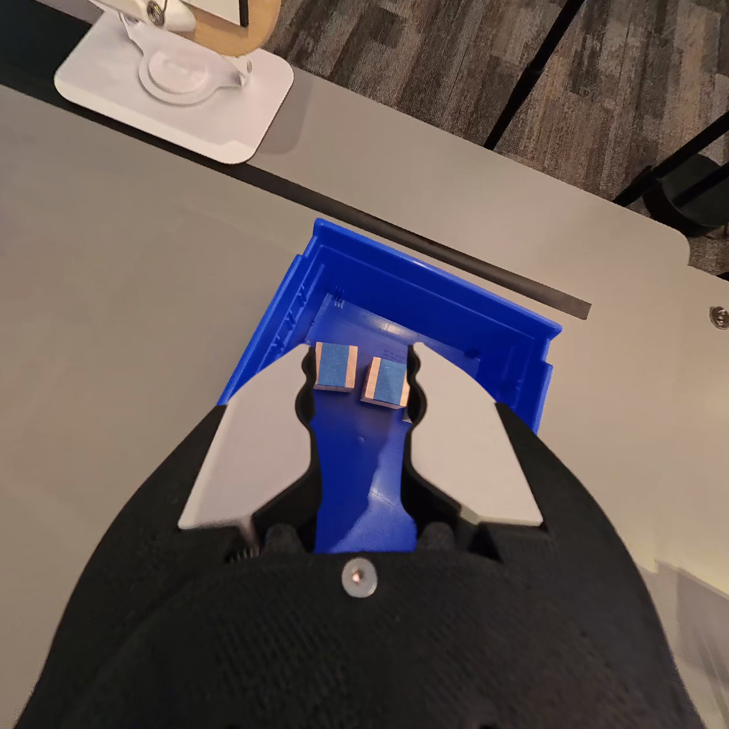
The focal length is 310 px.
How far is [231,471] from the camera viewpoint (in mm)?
73

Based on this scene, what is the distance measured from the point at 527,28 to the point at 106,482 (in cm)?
235.9

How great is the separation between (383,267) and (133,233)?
10.59 inches

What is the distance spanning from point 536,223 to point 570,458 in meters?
0.284

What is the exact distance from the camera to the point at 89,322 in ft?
0.967

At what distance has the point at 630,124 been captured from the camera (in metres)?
1.437

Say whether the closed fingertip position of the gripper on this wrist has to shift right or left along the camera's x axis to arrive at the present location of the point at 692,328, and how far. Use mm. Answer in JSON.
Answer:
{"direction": "right", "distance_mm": 454}

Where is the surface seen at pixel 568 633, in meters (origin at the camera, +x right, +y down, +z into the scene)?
(0.029, 0.039, 0.044)

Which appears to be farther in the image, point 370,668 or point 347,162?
point 347,162

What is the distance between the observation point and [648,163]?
1397 mm

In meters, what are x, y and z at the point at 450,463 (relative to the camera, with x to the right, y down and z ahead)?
(0.021, 0.024, 0.075)

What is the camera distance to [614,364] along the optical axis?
0.360 m

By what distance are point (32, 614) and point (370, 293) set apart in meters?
0.388

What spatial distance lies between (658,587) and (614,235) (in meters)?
0.421

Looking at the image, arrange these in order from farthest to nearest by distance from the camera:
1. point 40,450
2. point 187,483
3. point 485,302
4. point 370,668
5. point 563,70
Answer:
point 563,70 → point 40,450 → point 485,302 → point 187,483 → point 370,668

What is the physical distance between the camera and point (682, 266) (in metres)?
0.400

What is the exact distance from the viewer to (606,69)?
1495mm

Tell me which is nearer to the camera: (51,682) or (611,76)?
(51,682)

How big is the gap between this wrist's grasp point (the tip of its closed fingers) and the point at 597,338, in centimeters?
35.4

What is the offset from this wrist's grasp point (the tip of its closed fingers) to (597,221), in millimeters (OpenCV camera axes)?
(304, -180, 252)

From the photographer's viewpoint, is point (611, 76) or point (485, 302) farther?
point (611, 76)

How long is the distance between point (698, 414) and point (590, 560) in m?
0.517

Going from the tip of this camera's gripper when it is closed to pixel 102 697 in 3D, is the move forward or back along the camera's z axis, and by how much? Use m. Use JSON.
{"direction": "back", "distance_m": 0.107}

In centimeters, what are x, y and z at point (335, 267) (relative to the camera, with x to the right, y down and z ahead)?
(-2.6, -8.9, 27.8)

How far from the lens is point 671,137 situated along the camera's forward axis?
1.451m

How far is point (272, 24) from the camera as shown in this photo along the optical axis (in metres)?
0.212

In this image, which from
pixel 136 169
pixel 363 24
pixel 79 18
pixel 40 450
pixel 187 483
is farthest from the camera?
pixel 363 24
